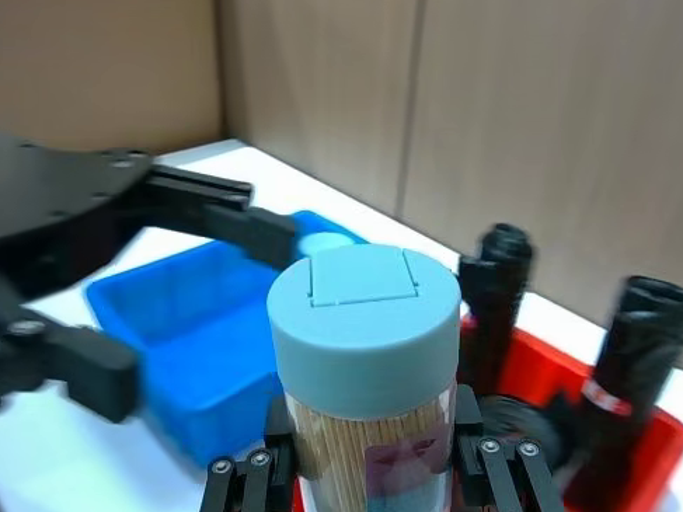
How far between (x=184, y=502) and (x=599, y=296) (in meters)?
0.422

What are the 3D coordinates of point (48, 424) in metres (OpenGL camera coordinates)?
(-0.221, -0.127, -0.424)

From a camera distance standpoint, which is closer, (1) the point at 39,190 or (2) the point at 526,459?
(2) the point at 526,459

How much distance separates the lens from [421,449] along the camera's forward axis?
13.3cm

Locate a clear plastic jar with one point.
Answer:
[363, 362]

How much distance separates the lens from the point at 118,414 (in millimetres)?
124

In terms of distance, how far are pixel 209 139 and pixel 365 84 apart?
0.359 meters

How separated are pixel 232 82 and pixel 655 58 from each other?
64.3cm

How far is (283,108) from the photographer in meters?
0.822

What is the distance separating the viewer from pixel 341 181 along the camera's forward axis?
0.782 metres

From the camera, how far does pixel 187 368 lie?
0.480 meters

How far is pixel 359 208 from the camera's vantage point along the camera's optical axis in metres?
0.756

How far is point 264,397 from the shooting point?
39.2 centimetres

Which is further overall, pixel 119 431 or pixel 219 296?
pixel 219 296

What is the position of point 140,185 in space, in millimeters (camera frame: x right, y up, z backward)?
(-70, 25, -194)

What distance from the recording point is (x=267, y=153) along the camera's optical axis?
89.3cm

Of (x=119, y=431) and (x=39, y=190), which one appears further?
(x=119, y=431)

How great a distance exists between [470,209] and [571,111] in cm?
16.5
